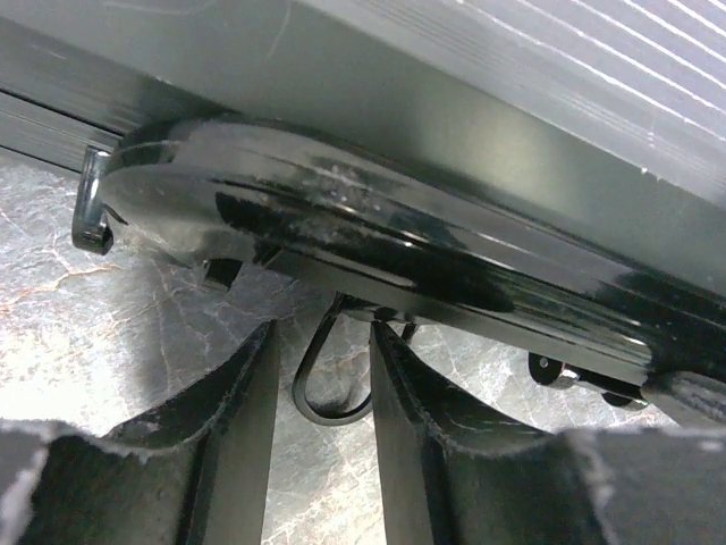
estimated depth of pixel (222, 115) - 64 mm
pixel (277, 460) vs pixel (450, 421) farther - pixel (277, 460)
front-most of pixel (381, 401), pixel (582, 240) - pixel (582, 240)
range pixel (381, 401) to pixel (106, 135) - 82 mm
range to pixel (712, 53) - 85 mm
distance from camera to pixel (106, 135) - 83 mm
